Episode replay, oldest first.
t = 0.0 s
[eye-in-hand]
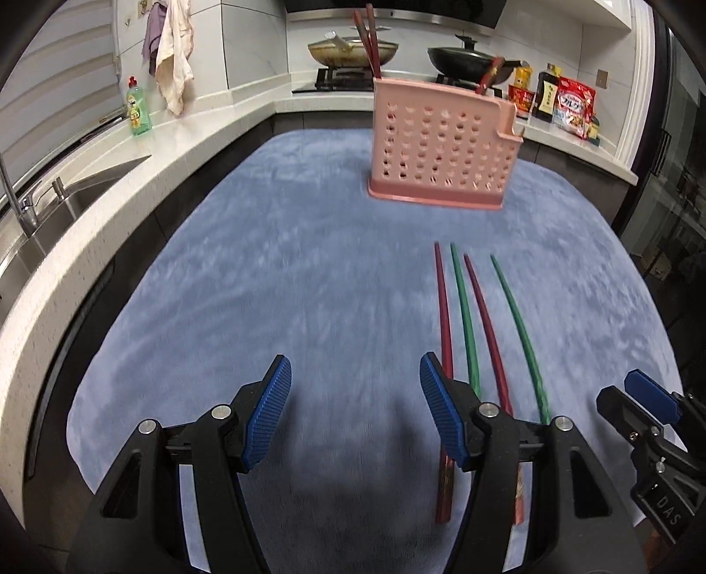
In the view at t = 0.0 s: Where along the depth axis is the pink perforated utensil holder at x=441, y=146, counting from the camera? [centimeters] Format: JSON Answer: {"estimate_cm": 26.5}
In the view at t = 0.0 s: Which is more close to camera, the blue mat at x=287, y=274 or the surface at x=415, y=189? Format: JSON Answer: {"estimate": "blue mat at x=287, y=274"}
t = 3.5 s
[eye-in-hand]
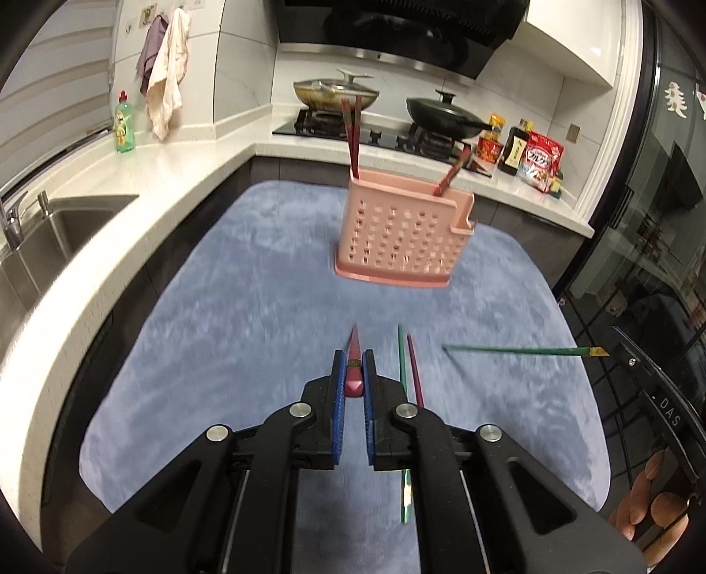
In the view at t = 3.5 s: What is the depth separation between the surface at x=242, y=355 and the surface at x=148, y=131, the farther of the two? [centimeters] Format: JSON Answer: {"estimate_cm": 32.0}
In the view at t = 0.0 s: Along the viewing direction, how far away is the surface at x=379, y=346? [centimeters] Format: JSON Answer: {"estimate_cm": 18.9}
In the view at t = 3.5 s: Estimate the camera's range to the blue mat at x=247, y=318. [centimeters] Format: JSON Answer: {"estimate_cm": 31.1}
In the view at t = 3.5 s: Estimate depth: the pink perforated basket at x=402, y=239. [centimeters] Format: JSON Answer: {"estimate_cm": 35.5}
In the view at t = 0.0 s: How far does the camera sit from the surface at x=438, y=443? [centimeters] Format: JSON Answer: {"estimate_cm": 14.3}
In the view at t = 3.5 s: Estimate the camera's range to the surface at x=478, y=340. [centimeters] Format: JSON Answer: {"estimate_cm": 35.3}
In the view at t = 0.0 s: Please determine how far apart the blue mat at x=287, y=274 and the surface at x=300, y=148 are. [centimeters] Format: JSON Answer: {"estimate_cm": 32.2}
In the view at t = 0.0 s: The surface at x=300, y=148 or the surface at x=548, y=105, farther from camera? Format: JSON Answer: {"estimate": "surface at x=548, y=105"}
